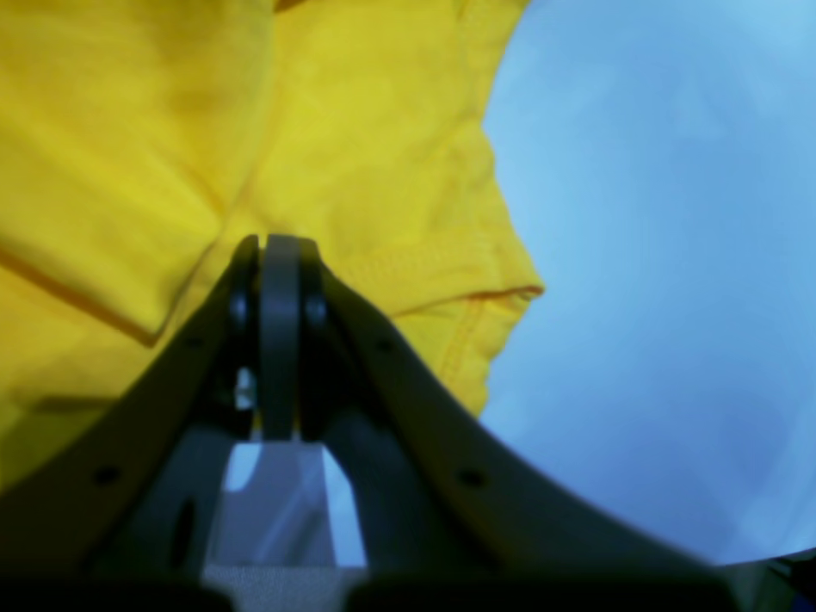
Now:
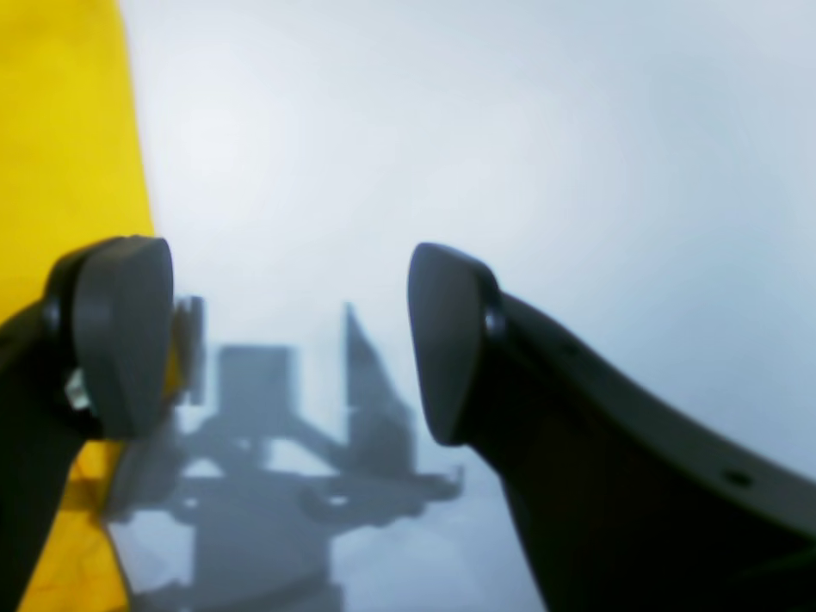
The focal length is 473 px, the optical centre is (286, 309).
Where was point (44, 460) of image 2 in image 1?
on the gripper
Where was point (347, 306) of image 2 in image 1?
out of view
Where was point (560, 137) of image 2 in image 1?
out of view
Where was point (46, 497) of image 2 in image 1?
on the gripper
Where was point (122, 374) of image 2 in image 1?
on the gripper
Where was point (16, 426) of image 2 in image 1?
on the gripper
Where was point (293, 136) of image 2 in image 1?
out of view
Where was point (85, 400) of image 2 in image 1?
on the gripper
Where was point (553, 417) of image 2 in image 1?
on the gripper
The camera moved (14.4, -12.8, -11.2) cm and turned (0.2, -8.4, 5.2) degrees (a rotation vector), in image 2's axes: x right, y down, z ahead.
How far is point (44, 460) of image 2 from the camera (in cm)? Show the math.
Match in image 1: it moves with the camera, so can't triangulate
Estimated depth ~ 7.7 cm
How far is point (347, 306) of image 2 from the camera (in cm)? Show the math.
Match in image 1: out of view, so can't triangulate
Estimated depth ~ 21.9 cm
